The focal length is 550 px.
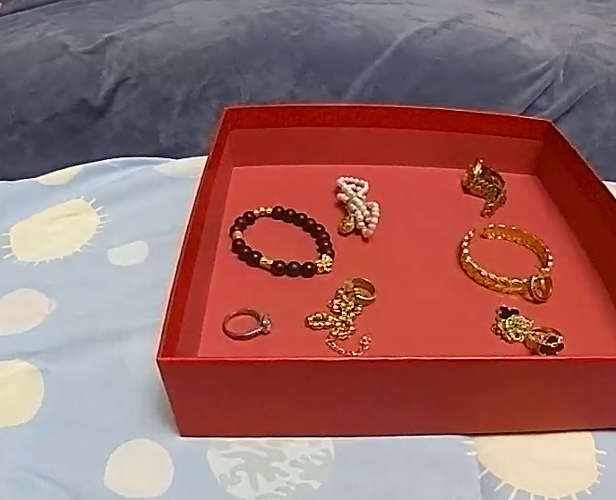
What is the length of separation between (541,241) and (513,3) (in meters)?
0.82

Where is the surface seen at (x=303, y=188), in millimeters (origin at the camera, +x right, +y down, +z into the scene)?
(-3, -42, 379)

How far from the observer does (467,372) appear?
196 millimetres

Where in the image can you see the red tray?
[432, 394]

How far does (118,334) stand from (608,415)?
0.24 meters

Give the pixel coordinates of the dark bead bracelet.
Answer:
(281,237)

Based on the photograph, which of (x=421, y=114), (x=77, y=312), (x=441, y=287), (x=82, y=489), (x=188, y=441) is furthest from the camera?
(x=421, y=114)

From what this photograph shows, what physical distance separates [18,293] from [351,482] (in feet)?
0.71

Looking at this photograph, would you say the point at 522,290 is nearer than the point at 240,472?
No

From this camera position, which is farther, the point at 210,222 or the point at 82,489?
the point at 210,222

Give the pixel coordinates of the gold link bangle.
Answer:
(507, 260)

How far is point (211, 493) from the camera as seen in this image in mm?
198

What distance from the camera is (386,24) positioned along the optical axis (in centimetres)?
79.0

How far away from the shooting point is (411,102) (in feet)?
2.61

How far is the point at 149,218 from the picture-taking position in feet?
1.14

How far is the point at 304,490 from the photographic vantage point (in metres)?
0.20

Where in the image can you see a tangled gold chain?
[344, 318]

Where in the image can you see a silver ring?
(246,323)

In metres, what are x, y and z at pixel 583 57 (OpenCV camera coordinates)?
(0.442, -0.337, 0.795)

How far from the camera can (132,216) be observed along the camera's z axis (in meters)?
0.35

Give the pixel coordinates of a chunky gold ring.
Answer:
[486,183]

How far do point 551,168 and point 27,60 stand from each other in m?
0.76

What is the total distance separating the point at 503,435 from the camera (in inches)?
8.78
